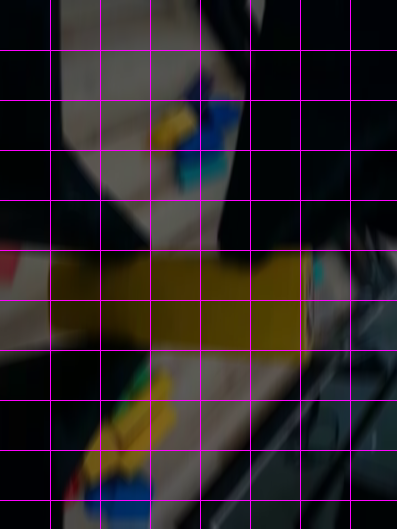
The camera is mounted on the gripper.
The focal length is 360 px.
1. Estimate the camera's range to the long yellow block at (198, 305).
Roughly 85 mm from the viewpoint.
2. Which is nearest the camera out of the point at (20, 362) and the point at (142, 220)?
The point at (20, 362), I think.
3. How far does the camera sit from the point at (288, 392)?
477 mm or so.
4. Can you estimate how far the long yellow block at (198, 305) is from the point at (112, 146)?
approx 373 mm
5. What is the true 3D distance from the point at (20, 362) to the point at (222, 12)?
Roughly 577 mm.
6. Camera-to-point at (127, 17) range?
Its depth is about 453 mm.
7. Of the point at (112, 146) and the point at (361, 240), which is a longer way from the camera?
The point at (361, 240), I'd say.
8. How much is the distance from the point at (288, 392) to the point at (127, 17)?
Close to 531 mm.
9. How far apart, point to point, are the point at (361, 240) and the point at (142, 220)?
The distance is about 374 mm.
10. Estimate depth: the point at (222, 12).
Roughly 507 mm.
